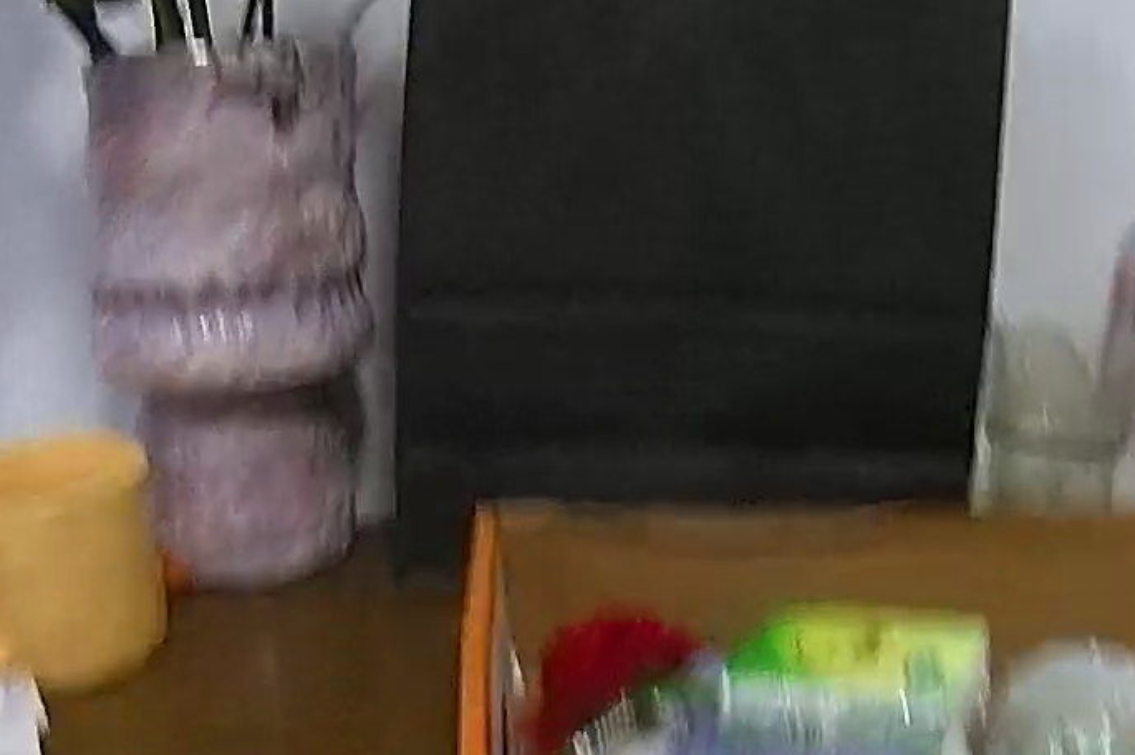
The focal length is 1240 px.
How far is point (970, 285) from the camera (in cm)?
51.5
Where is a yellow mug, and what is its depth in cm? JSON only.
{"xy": [43, 560], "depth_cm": 41.1}
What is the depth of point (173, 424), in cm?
50.7
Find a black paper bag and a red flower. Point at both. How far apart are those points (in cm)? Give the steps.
Black paper bag: pixel (706, 204), depth ≈ 50.0 cm
Red flower: pixel (607, 676), depth ≈ 36.9 cm
Offset in the image plane ≈ 18.5 cm
Depth offset = 50.0 - 36.9 = 13.1 cm
Straight-line distance = √(offset in the image plane² + depth offset²) = √(18.5² + 13.1²) = 22.7 cm
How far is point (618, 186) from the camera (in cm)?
49.4
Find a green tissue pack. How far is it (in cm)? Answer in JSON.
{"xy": [864, 668], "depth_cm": 32.4}
